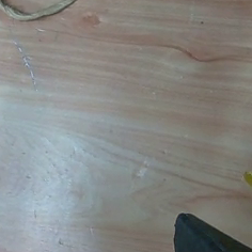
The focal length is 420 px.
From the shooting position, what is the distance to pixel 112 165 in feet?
0.710

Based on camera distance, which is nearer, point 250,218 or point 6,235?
point 250,218

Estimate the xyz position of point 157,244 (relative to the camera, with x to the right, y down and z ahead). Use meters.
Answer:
(0.016, 0.059, 0.208)

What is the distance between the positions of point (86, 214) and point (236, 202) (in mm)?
75

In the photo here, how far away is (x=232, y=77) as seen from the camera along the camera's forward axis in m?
0.209

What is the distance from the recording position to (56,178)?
0.222 metres

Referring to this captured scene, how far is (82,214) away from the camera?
0.217m

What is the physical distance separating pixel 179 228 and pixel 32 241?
10.7 centimetres

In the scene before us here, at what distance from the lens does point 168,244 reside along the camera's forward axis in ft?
0.681

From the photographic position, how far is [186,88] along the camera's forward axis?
21.3 centimetres

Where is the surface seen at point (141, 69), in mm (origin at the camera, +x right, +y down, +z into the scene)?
(7, -29, 218)

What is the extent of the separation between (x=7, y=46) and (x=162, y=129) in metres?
0.099

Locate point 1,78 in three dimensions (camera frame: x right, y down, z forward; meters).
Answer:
(-0.071, -0.027, 0.233)

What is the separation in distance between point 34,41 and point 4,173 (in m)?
0.076

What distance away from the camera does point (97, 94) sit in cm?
22.1

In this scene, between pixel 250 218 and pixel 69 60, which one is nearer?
pixel 250 218

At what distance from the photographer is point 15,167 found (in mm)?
227

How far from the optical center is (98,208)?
21.6 centimetres

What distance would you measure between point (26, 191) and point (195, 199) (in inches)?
3.56

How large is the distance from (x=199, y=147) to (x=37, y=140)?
0.085 meters

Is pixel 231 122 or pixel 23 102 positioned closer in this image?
pixel 231 122
